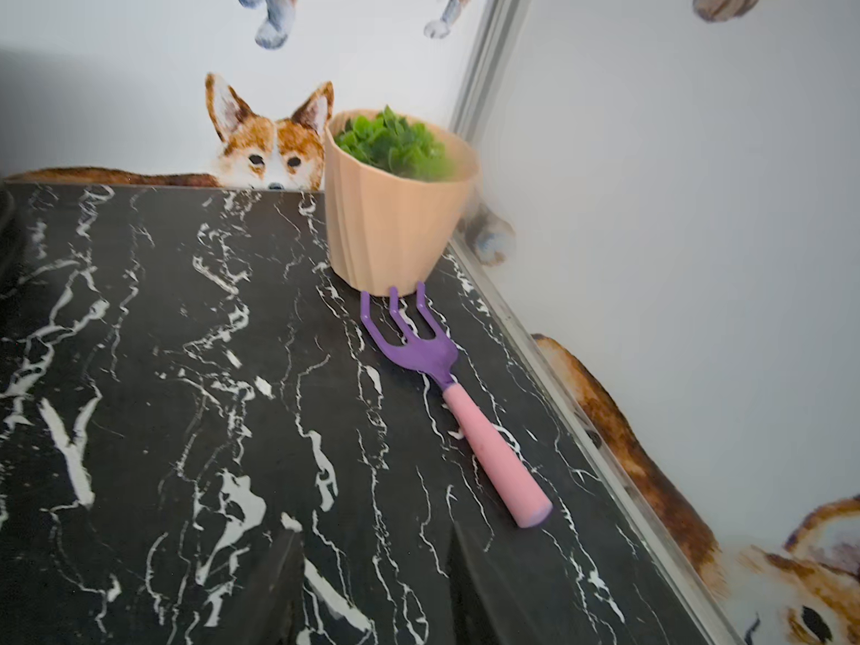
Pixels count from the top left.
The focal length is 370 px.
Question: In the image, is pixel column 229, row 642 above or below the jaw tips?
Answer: below

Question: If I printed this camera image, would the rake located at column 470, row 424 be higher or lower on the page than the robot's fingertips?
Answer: higher

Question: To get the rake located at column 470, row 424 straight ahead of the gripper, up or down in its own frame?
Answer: down

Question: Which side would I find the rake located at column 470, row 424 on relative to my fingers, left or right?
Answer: right

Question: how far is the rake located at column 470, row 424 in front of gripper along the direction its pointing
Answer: 157 mm

